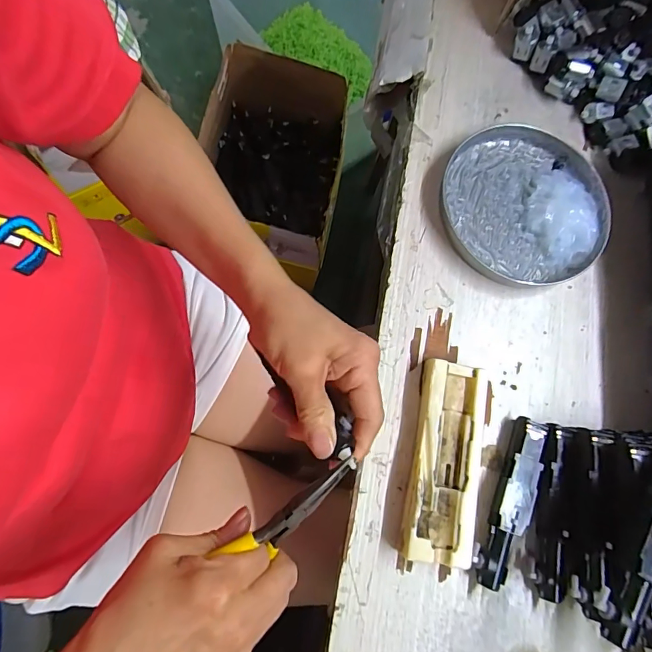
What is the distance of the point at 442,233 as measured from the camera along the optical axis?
0.36 m

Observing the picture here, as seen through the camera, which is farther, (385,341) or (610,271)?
(610,271)

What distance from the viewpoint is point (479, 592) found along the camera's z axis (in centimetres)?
30.1

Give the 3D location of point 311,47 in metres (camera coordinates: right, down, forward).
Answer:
(-0.039, -0.725, 1.097)

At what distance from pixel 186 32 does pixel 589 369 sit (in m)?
1.30

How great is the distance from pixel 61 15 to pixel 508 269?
0.34 metres

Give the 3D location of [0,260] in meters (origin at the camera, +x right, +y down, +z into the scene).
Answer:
(-0.137, -0.028, 0.177)

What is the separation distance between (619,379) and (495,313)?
12.8 cm

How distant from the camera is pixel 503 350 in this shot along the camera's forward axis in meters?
0.34

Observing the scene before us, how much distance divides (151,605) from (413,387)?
0.21 meters

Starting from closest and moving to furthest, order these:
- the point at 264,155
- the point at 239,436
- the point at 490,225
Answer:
the point at 490,225
the point at 239,436
the point at 264,155

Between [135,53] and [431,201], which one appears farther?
[431,201]

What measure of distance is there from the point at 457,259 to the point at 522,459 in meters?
0.16

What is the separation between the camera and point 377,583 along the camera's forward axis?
0.30 m

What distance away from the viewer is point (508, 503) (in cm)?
29.9

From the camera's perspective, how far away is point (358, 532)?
0.990ft

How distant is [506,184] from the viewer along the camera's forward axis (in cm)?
37.7

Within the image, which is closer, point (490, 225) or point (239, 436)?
point (490, 225)

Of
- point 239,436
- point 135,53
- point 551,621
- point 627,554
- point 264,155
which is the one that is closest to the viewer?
point 135,53

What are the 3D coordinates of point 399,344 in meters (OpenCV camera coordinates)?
(0.058, 0.015, 0.335)

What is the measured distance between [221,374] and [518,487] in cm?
28.1

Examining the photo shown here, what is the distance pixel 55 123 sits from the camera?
0.22 meters

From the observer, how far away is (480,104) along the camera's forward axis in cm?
39.2
